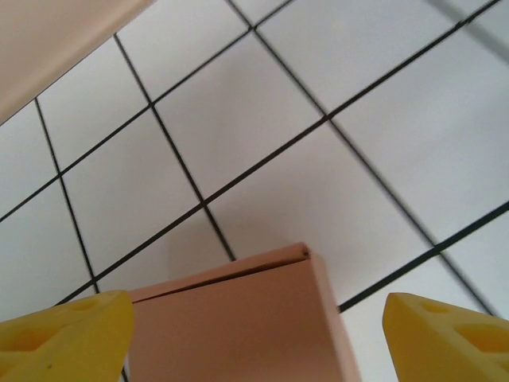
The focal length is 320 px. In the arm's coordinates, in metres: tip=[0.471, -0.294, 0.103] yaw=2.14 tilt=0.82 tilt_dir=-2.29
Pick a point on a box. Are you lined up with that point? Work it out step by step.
Box: pixel (257, 318)
Going straight down, the gripper lands at: (289, 304)
Error right in the image ≈ -0.015 m
Error up in the image ≈ -0.006 m
Image right, in the arm's axes = (cos(yaw), sin(yaw)) = (cos(2.14), sin(2.14)) = (-0.539, 0.842)
Image up, in the arm's axes = (-sin(yaw), cos(yaw)) = (-0.842, -0.539)
Move = error right × image right + error up × image up = -0.015 × (-0.539, 0.842) + (-0.006) × (-0.842, -0.539) = (0.013, -0.009) m
Goal = tip + move = (0.471, -0.294) + (0.013, -0.009) = (0.484, -0.303) m
Distance to move = √(0.013² + (-0.009)²) = 0.016 m
Lined up (within 0.02 m)? 0.016 < 0.02, so yes
